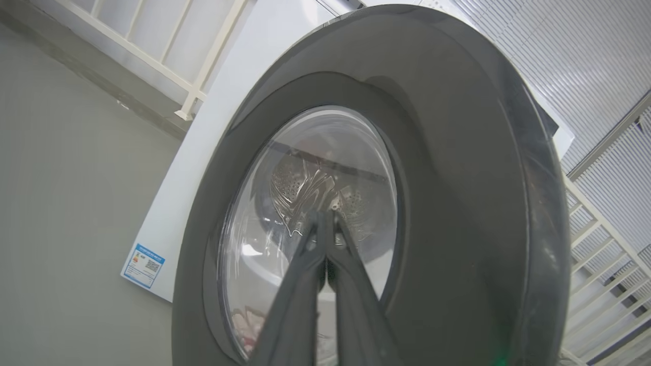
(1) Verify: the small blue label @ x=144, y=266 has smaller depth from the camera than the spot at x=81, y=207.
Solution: yes
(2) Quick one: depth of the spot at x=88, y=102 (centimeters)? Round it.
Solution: about 95 centimeters
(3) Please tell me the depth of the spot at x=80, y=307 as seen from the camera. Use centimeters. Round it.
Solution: about 47 centimeters
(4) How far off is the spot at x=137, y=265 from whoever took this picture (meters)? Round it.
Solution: about 0.54 meters
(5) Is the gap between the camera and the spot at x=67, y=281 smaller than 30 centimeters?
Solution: no
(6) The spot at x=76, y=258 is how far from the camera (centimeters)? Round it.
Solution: about 53 centimeters
